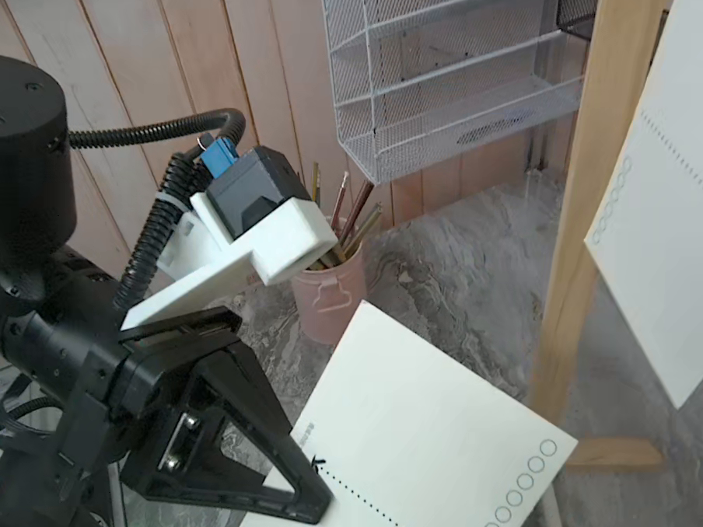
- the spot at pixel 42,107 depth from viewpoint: 19.7 cm.
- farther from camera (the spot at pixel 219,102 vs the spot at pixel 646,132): The spot at pixel 219,102.
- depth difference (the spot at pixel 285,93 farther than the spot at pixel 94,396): 45.3 cm.
